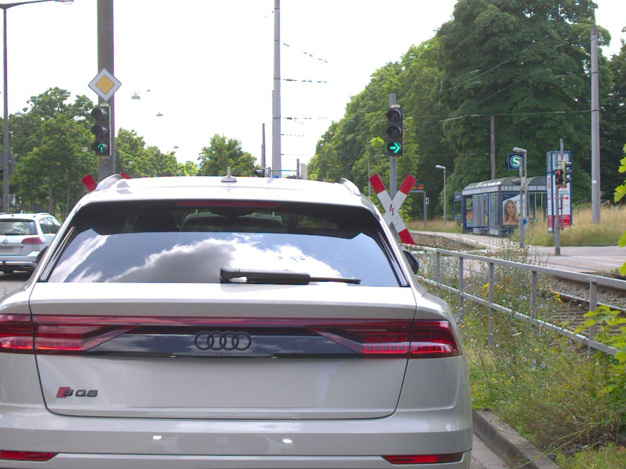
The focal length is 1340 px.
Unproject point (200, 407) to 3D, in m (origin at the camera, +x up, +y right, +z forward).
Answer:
(-0.60, -0.40, 4.71)

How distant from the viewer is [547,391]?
8.08 meters

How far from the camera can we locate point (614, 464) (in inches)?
289

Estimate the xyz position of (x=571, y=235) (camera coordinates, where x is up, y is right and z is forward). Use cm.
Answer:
(-4, 1016, 5293)

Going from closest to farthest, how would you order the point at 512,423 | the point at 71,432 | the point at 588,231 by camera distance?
the point at 71,432
the point at 512,423
the point at 588,231

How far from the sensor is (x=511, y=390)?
7.98 metres

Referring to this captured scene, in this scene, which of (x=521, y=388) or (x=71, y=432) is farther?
(x=521, y=388)

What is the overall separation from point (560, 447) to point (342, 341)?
3.40 metres

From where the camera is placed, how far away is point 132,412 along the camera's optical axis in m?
4.66

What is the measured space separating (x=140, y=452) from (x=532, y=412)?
4.09 m

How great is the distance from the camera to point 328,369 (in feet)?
15.3

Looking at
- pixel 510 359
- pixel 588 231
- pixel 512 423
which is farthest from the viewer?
pixel 588 231

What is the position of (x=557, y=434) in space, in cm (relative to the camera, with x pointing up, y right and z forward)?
(-119, 148, 810)

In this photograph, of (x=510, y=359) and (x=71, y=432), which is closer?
(x=71, y=432)

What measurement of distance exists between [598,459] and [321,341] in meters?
3.29

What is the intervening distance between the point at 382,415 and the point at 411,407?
0.38 feet

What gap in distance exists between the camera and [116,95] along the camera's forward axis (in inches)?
872

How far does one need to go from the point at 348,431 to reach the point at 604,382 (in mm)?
4321

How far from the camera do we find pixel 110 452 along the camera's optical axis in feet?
15.1

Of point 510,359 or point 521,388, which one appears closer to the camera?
point 521,388

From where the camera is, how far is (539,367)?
26.4ft

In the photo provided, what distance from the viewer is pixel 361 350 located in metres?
4.80

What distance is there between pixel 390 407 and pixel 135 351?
0.92 m
